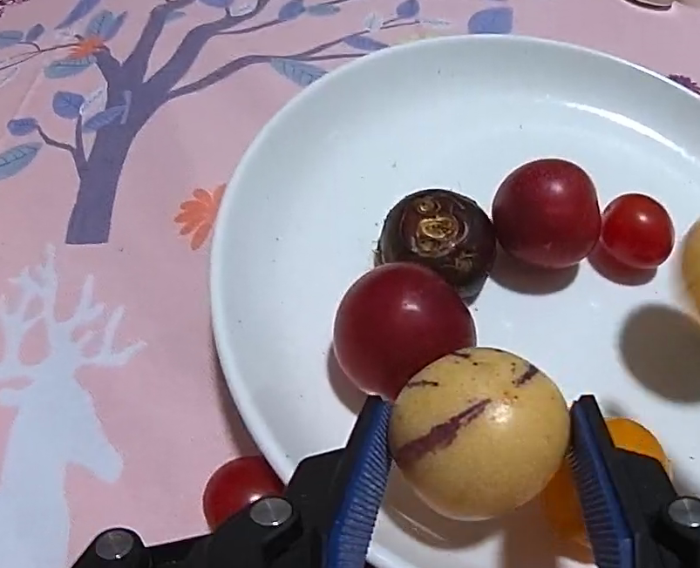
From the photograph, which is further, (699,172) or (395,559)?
(699,172)

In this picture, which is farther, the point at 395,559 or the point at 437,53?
the point at 437,53

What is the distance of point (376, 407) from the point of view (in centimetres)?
11.3

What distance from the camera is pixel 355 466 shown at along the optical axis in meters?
0.095

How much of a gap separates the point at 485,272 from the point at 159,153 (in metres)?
0.164

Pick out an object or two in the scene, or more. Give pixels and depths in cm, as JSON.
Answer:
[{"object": "striped melon", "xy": [480, 431], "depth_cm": 10.0}]

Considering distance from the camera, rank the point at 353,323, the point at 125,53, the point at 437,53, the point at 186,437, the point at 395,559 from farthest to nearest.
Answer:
the point at 125,53, the point at 437,53, the point at 186,437, the point at 353,323, the point at 395,559

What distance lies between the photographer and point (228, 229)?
0.550 feet

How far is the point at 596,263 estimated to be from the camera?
192 millimetres

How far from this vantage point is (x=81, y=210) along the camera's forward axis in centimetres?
22.6

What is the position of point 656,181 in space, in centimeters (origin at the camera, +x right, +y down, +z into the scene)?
(14.3, -5.0, 22.0)

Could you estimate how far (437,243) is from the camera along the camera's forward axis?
0.170 meters

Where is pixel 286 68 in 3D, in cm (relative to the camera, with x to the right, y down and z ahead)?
(-3.9, -11.6, 27.7)

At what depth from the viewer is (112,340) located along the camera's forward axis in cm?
18.8

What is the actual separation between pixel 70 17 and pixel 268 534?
1.356ft

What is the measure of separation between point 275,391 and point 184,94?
19.1 cm

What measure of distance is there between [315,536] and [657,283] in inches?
6.75

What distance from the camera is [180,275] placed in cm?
20.2
